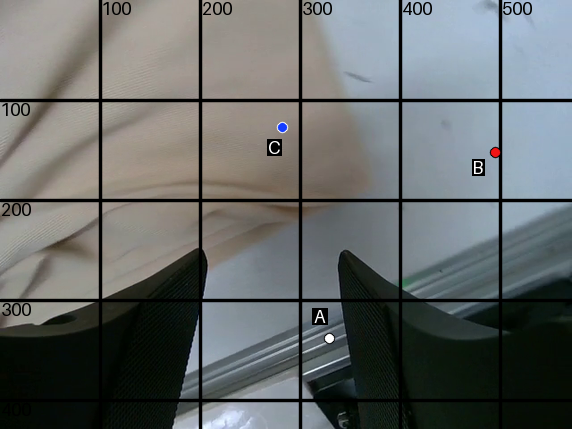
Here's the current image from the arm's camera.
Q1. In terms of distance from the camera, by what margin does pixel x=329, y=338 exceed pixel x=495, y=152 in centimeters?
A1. Along the optical axis, pixel x=329, y=338 is offset behind pixel x=495, y=152 by 5.2 centimetres.

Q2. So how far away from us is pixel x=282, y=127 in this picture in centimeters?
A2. Pixel x=282, y=127 appears at a camera distance of 18.1 centimetres.

